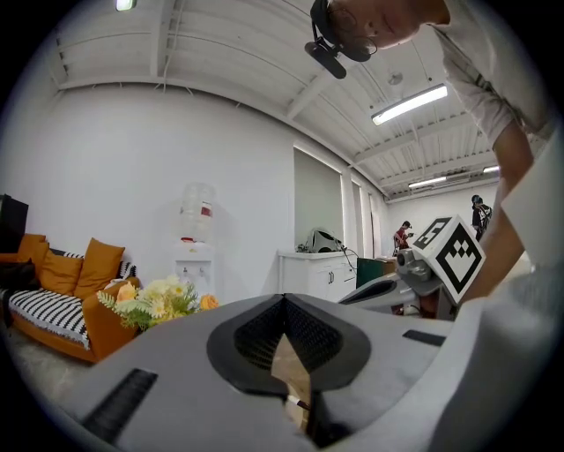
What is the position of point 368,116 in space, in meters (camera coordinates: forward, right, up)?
(1.647, 1.465, 1.866)

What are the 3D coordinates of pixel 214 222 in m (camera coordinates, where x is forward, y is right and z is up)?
(1.234, -0.677, 0.025)

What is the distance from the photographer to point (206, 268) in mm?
867

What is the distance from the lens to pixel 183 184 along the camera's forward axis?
1.095 m

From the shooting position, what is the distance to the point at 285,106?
169.8 cm

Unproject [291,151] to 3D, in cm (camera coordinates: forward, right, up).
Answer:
(194.6, 13.3, 117.4)

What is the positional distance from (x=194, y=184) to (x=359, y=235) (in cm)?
347.4

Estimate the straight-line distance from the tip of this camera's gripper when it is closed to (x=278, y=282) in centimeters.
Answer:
156.3

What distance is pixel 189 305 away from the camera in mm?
202

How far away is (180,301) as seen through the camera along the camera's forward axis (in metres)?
0.190

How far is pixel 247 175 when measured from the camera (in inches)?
58.62

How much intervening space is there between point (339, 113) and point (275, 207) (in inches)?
76.30

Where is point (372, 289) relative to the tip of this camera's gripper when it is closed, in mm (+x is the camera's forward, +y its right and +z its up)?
(53, 123, -40)

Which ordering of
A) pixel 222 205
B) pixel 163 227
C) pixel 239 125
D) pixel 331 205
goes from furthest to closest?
pixel 331 205 → pixel 239 125 → pixel 222 205 → pixel 163 227

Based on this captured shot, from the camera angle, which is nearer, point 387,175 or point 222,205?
point 222,205

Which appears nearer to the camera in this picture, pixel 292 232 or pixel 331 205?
pixel 292 232

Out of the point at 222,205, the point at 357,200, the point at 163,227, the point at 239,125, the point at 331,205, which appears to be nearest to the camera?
the point at 163,227

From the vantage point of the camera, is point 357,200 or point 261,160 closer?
point 261,160

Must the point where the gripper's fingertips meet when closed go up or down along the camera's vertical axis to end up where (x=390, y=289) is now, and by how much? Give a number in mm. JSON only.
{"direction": "down", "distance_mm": 29}

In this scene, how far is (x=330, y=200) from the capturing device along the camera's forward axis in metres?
2.514

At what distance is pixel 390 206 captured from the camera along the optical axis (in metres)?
4.264

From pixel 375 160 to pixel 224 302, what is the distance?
4123 mm

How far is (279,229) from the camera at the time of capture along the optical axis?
1651mm

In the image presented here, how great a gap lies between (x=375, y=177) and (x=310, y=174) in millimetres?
2767

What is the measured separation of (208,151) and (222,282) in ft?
4.614

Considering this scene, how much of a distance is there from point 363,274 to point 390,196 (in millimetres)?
4248

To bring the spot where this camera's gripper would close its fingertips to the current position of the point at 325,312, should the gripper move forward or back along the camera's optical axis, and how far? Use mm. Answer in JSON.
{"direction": "back", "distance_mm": 40}
